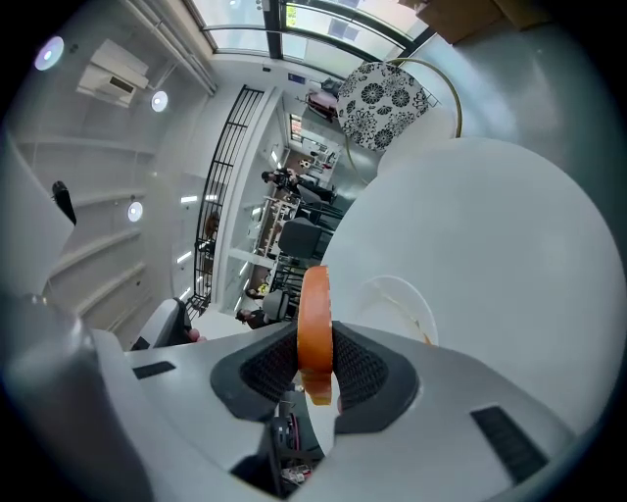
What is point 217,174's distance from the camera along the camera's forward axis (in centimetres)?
373.8

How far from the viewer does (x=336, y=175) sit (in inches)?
157.59

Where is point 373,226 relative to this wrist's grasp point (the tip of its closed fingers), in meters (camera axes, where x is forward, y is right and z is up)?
(0.136, 0.109, 0.091)

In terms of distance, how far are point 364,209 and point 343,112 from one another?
61.1 centimetres

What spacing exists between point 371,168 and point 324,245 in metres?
1.327

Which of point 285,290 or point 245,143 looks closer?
point 285,290

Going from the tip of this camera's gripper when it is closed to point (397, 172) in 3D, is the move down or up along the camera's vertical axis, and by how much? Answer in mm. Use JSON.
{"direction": "up", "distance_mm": 180}

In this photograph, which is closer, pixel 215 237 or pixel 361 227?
pixel 361 227

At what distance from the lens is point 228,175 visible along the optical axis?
3824mm

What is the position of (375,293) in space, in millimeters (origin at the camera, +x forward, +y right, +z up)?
(172, 77, -56)

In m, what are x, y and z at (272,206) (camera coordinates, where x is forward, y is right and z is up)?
(4.349, -1.275, 1.310)

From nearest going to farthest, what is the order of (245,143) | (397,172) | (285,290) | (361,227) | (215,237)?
(397,172)
(361,227)
(285,290)
(245,143)
(215,237)

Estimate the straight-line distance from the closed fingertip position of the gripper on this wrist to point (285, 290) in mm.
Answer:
2520

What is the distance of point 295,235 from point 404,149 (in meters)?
1.208

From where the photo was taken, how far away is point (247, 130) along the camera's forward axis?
10.701 feet

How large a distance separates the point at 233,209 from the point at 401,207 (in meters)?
4.662

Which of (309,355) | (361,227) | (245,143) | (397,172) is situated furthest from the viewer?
(245,143)

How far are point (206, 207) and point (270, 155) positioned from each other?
315.9 centimetres

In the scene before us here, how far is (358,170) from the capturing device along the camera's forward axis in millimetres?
2231

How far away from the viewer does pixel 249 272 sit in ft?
20.846

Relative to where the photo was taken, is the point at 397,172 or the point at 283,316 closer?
the point at 397,172

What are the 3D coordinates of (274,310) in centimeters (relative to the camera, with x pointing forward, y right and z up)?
(206.5, -58.8, -91.5)

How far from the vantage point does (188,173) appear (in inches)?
140.55

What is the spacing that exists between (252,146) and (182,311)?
4726 millimetres

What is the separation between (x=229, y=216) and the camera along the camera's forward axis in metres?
3.999

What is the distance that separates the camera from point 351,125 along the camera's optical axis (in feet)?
1.858

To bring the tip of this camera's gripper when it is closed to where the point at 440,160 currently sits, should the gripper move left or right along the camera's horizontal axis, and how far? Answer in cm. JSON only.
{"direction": "right", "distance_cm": 16.1}
